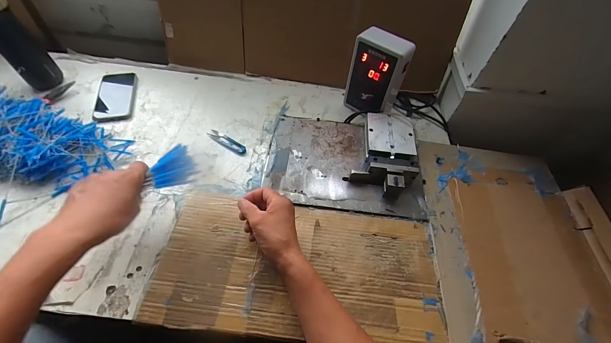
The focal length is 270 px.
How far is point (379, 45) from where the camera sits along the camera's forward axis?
53.1cm

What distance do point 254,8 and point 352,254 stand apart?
2.028 feet

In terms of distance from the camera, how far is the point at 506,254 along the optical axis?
48.9 centimetres

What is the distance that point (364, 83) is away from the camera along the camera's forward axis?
612 mm

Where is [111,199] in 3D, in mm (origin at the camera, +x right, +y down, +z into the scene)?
(-242, 35, 339)

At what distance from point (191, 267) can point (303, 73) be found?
571 mm

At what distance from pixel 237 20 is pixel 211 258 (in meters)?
0.580

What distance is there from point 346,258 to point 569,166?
2.330 feet

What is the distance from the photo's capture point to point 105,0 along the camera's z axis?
0.756m

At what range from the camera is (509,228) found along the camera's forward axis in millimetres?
506

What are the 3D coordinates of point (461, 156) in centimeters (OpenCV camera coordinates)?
(35.1, -3.4, 60.8)

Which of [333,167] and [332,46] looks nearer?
[333,167]

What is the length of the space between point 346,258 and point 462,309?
0.188m

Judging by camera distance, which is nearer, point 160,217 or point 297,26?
point 160,217

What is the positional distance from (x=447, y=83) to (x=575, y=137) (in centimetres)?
39.5

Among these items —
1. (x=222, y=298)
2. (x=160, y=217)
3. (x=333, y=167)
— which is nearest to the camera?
(x=222, y=298)

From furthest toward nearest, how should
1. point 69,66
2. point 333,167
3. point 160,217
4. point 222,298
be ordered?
point 69,66, point 333,167, point 160,217, point 222,298

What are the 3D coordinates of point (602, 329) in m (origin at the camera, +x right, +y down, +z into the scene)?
(0.459, 0.244, 0.419)

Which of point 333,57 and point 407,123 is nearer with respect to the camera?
point 407,123

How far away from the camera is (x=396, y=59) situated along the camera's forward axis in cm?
52.7

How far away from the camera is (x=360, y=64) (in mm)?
590

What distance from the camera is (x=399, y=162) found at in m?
0.531

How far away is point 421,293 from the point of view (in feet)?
1.405
